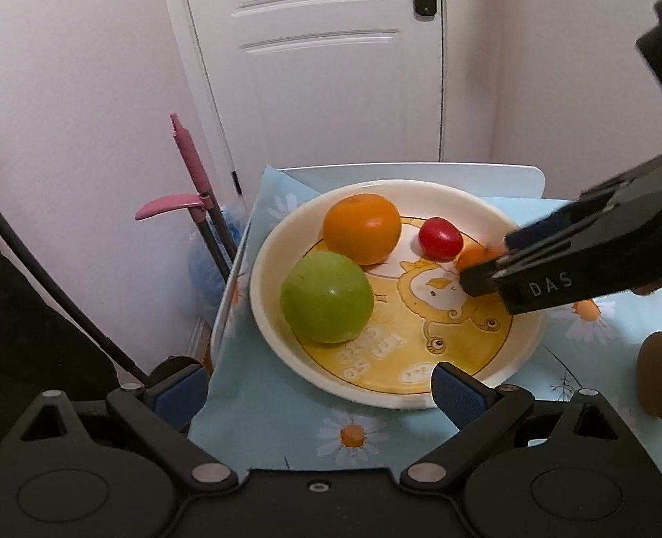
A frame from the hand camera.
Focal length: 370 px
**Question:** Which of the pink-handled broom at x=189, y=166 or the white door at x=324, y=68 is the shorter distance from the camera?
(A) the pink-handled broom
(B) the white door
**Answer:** A

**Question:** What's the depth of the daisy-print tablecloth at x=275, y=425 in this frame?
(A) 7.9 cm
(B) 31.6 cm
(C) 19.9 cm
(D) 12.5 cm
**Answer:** C

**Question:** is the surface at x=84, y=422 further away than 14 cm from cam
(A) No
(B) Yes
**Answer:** A

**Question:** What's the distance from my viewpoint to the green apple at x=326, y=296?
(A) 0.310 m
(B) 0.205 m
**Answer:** B

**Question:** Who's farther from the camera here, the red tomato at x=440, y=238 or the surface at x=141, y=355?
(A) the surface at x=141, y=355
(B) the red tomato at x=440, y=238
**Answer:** A

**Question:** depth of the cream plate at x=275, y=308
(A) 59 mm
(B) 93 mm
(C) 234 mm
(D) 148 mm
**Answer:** C

